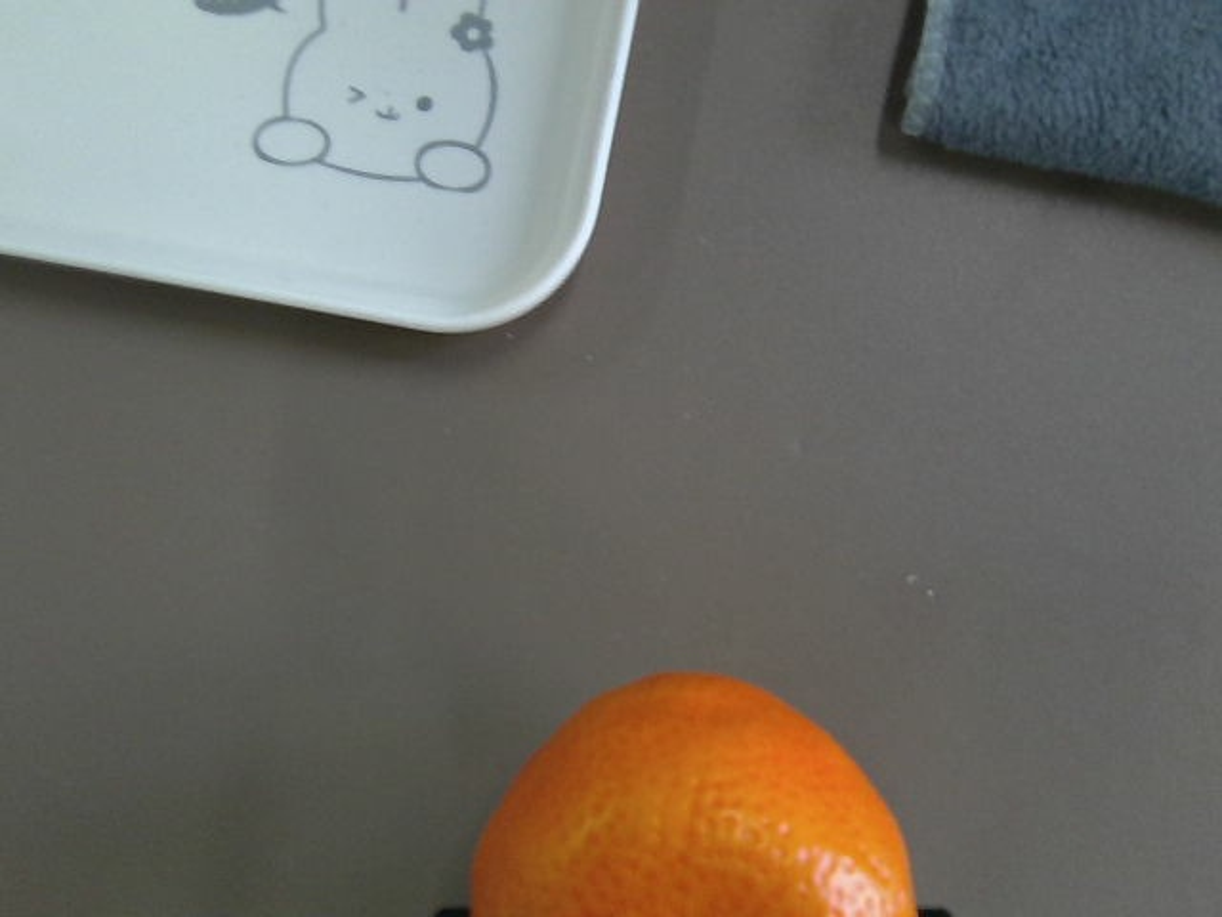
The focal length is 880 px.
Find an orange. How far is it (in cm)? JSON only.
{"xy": [694, 810], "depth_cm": 13.1}
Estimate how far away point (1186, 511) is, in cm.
19.3
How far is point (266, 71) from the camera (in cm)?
22.1
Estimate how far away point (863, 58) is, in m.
0.21
